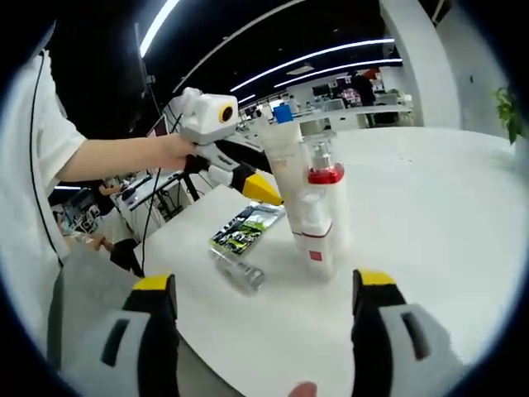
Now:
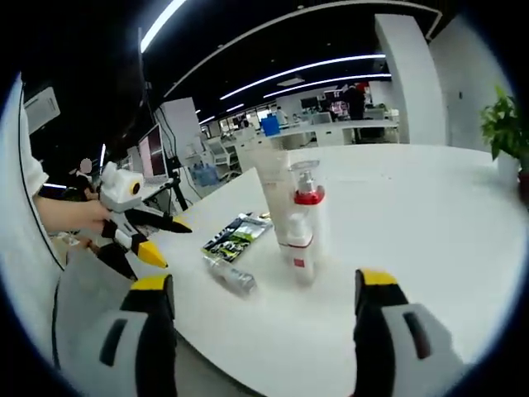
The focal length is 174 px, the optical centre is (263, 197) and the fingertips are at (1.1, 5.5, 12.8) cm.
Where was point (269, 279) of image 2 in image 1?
[281, 275]
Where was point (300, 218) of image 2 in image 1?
[316, 201]
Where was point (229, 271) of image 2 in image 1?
[236, 265]
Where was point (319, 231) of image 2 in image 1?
[339, 217]
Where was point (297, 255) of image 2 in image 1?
[314, 247]
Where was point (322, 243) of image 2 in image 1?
[343, 232]
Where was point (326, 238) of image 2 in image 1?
[347, 226]
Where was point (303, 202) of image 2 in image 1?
[319, 181]
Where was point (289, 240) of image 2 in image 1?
[304, 228]
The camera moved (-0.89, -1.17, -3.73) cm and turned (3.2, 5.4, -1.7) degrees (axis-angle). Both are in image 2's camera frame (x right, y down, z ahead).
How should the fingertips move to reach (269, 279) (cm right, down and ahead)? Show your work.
In image 1: (281, 275)
Lens distortion: small
Corrected for the turn = (281, 275) rotated by (-3.2, -5.4, 1.7) degrees = (262, 287)
Shift in y = 287 − 279 = 8 px, too small to triangulate
Depth ≈ 26.1 cm
Right of the camera ≈ 1.1 cm
Down from the camera ≈ 13.5 cm
Offset = (right, down, depth) − fingertips = (1.1, 13.5, 26.1) − (1.1, 5.5, 12.8) = (0.0, 8.0, 13.3) cm
Between the fingers? no
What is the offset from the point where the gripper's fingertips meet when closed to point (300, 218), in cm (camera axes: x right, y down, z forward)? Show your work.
In image 1: (316, 201)
Lens distortion: small
Corrected for the turn = (316, 201) rotated by (-3.2, -5.4, 1.7) degrees = (298, 212)
Shift in y = 212 − 218 = -6 px, too small to triangulate
Depth ≈ 19.8 cm
Right of the camera = (x − centre x) × depth ÷ focal length = (300 − 263) × 19.8 ÷ 174 = 4.2 cm
Down from the camera = (y − centre y) × depth ÷ focal length = (218 − 197) × 19.8 ÷ 174 = 2.4 cm
Offset = (right, down, depth) − fingertips = (4.2, 2.4, 19.8) − (1.1, 5.5, 12.8) = (3.1, -3.1, 7.0) cm
Between the fingers? no
